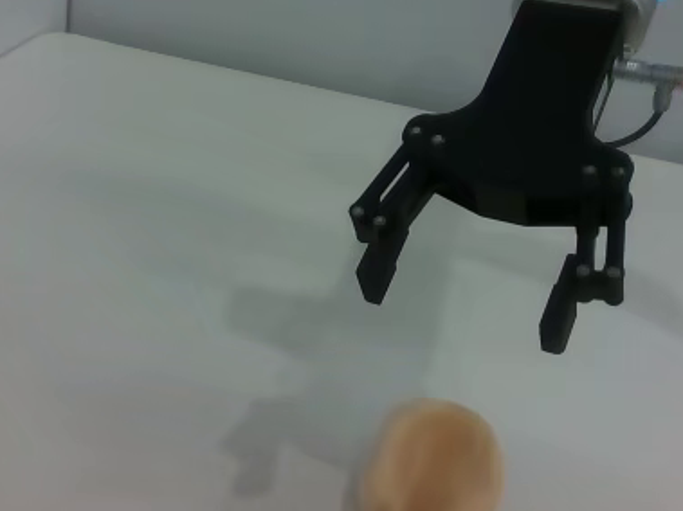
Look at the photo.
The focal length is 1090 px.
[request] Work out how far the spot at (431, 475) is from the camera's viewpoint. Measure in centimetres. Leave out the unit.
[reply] 46.5
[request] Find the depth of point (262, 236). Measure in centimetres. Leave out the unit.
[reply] 66.4
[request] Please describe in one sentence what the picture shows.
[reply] The picture shows a black two-fingered robotic gripper above a pale, flat surface, with a blurry, rounded, orange-tan object partly visible at the bottom edge.
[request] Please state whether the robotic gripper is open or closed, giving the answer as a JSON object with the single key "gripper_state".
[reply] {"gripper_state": "open"}
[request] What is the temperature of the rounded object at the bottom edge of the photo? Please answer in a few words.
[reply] It cannot be determined from the photo.
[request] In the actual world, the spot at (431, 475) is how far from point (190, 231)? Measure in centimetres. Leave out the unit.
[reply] 25.3
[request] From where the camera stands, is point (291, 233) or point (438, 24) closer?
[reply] point (291, 233)
